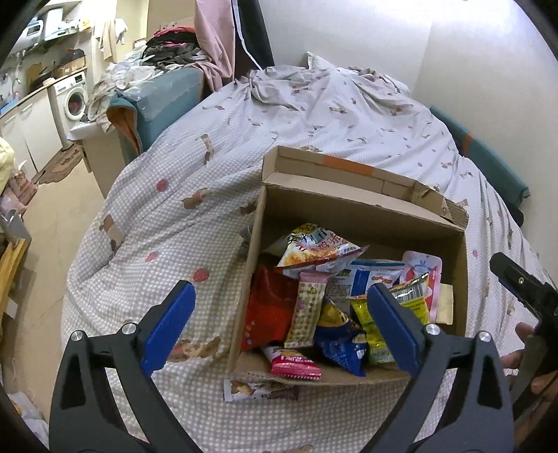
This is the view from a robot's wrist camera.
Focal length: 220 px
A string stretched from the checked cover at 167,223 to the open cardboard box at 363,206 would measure 30.0 centimetres.
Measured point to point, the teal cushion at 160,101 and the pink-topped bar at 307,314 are 47.2 centimetres apart.
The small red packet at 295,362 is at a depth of 16.5 centimetres.
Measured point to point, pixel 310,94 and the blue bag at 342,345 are 99.8 centimetres apart.
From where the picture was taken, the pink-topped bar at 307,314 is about 21.0 centimetres away.
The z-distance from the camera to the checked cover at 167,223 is 32.8 centimetres.
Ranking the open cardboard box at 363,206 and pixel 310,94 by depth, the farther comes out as pixel 310,94.
